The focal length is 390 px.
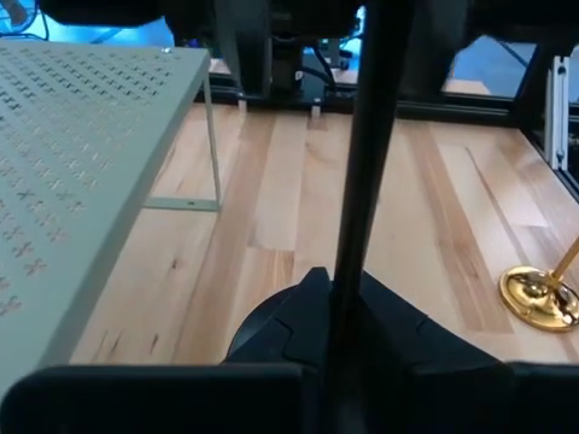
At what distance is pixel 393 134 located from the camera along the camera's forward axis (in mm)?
548

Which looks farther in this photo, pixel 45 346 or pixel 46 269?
pixel 46 269

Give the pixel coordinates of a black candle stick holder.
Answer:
(355, 170)

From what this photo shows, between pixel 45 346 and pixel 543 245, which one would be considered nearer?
pixel 45 346

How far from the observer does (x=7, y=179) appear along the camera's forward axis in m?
0.18

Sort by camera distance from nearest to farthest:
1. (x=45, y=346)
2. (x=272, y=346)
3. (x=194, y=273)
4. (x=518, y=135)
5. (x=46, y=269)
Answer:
(x=272, y=346), (x=45, y=346), (x=46, y=269), (x=194, y=273), (x=518, y=135)

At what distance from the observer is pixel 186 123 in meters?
0.55

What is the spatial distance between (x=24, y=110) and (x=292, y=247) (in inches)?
8.96

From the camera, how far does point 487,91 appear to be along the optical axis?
0.66 metres

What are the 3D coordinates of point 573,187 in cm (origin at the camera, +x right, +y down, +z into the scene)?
(34.8, -3.6, 46.1)

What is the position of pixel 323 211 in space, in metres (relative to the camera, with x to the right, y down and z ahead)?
(0.037, -0.006, 0.412)

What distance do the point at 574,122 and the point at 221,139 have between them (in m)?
0.51

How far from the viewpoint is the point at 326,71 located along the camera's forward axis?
597 millimetres

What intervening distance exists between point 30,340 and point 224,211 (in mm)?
291

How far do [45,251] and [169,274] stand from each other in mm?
196

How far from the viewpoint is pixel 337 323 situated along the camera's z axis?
0.09 m

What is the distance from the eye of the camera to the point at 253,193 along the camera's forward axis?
433 mm

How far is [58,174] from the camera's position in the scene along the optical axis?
186 mm
